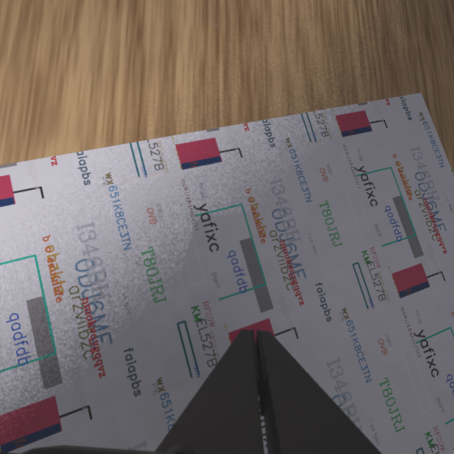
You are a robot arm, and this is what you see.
fingertips to the sheet of paper at (226, 258): 0.037 metres.
required lateral move for pixel (350, 28): Right.
which closer to hand, pixel (417, 124) or pixel (266, 273): Pixel (266, 273).
forward reach from the gripper tips to pixel (350, 28): 0.085 metres.
wrist-cam vertical offset from the tool axis to pixel (350, 28): 0.151 metres up.
